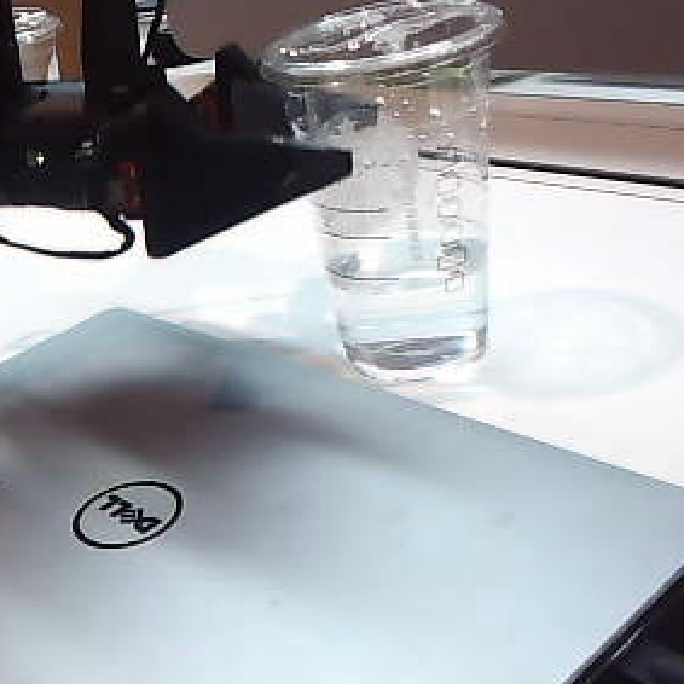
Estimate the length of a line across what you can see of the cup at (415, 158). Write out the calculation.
Actual size ≈ 15.3 cm
Endpoints: (371, 5), (473, 355)
Size in the image = √((473 - 371)² + (355 - 5)²) = 365 px
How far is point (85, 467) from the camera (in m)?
0.425
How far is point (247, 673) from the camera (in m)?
0.307
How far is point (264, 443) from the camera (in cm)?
41.5
